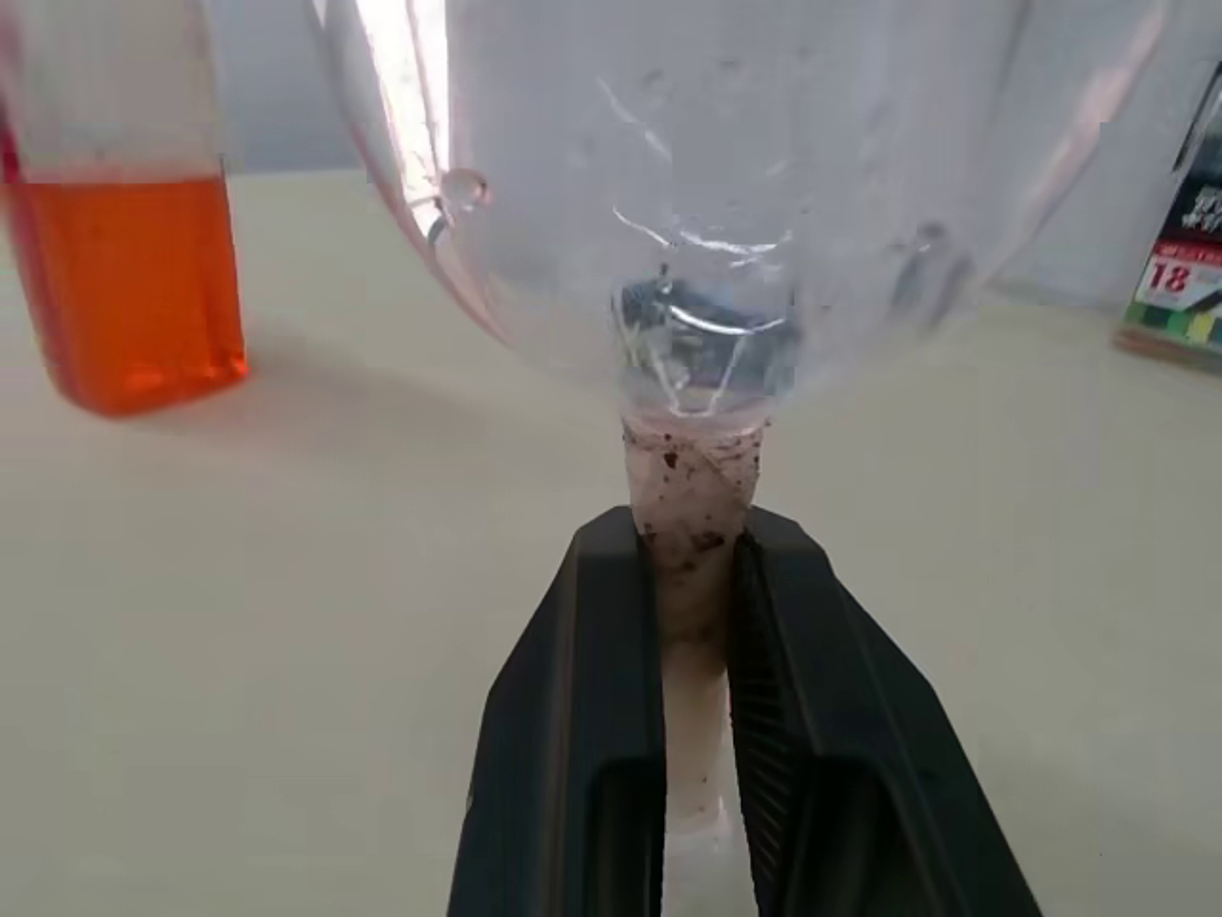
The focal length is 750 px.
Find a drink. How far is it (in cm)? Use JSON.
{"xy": [128, 268], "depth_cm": 23.7}
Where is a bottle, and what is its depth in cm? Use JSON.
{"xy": [117, 205], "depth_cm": 22.9}
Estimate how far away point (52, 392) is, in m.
0.27
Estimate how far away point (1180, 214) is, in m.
0.42
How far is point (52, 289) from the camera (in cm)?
23.3
